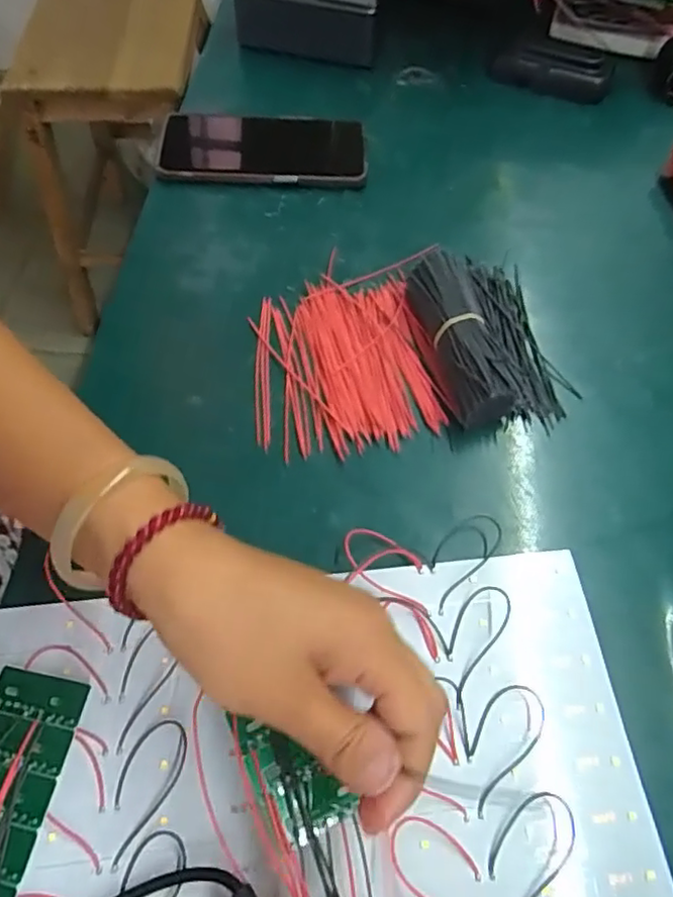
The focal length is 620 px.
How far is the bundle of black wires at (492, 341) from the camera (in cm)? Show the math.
Opposite edges: (437, 248), (529, 422)
Real size ~ 12.7 cm
Size in the image = sqrt((529 - 437)**2 + (422 - 248)**2) = 197 px
Depth = focal length * real size / size in the image = 620 * 12.7 / 197 = 40.0 cm
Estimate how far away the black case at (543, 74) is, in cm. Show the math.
Opposite edges: (491, 64), (610, 84)
Real size ~ 10.8 cm
Size in the image = sqrt((610 - 491)**2 + (84 - 64)**2) = 121 px
Depth = focal length * real size / size in the image = 620 * 10.8 / 121 = 55.3 cm
